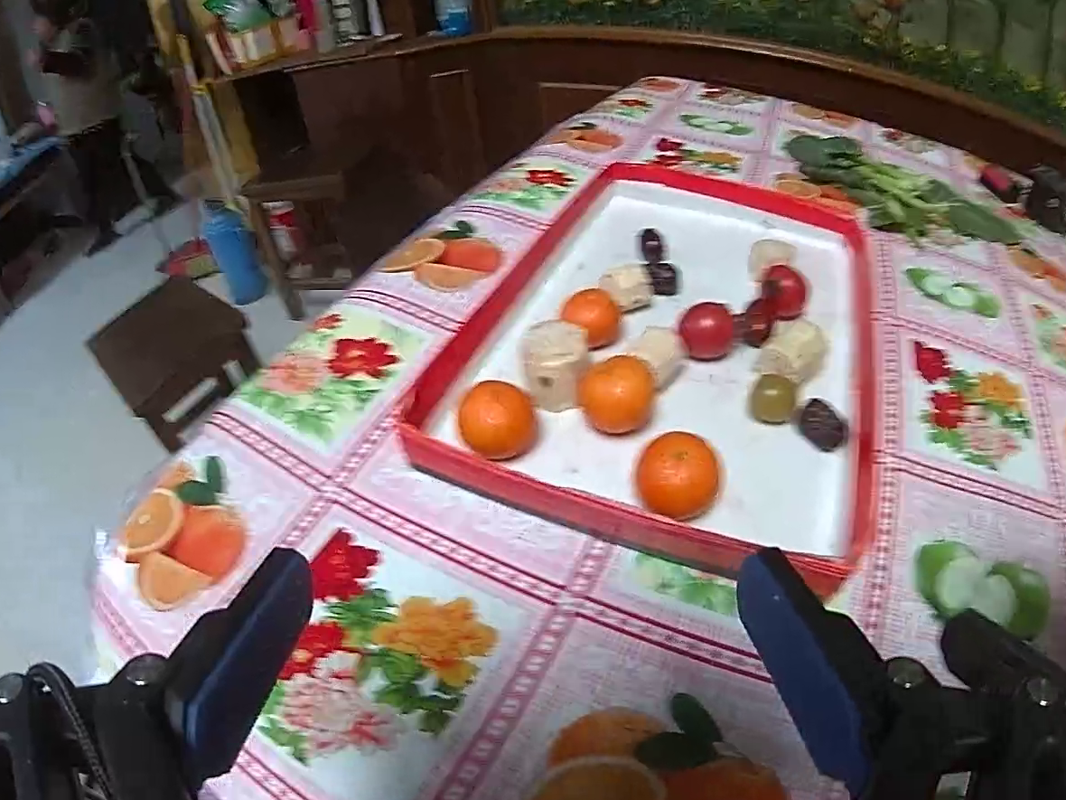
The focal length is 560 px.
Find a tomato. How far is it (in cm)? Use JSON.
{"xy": [708, 326], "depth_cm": 27.0}
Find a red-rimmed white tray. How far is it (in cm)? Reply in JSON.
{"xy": [799, 498], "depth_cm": 22.2}
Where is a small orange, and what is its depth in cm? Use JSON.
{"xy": [677, 469], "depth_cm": 20.5}
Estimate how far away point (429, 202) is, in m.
1.092
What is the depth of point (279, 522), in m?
0.233
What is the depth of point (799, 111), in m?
0.573
